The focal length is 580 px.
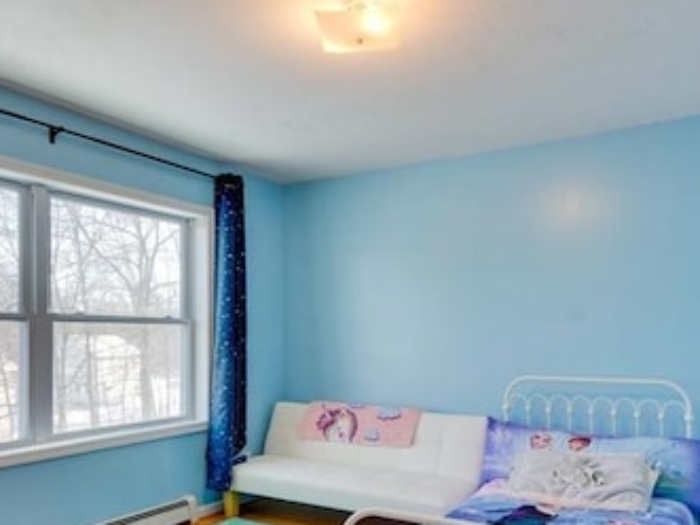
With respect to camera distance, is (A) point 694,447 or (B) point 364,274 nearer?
(A) point 694,447

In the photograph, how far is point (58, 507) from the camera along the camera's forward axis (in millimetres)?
3196

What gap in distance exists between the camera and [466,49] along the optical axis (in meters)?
2.61

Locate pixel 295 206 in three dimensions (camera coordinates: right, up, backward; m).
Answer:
(-0.42, 0.43, -4.89)

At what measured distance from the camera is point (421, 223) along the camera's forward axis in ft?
13.8

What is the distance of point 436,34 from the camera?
2.50m

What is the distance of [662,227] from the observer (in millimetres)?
3295

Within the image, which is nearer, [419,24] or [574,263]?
[419,24]

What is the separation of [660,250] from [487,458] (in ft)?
5.20

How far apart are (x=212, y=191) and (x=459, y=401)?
7.52ft

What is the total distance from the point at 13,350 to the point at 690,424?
373 cm

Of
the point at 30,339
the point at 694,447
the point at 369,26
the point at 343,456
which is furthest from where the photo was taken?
the point at 343,456

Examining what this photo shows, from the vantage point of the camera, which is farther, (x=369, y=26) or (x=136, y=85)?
(x=136, y=85)

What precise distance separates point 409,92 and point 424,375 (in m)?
1.97

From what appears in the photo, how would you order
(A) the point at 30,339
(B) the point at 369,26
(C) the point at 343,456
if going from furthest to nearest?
(C) the point at 343,456 → (A) the point at 30,339 → (B) the point at 369,26

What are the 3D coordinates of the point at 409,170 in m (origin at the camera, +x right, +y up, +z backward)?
(0.46, 0.65, -4.33)

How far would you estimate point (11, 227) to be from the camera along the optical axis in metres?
3.32

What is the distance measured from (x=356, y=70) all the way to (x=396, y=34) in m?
0.44

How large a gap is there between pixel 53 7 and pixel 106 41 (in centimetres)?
27

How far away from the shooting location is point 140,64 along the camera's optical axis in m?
2.88

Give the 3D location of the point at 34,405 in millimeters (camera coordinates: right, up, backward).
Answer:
(-1706, -799, -3252)

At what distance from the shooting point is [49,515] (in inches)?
124

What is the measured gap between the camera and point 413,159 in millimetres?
4214
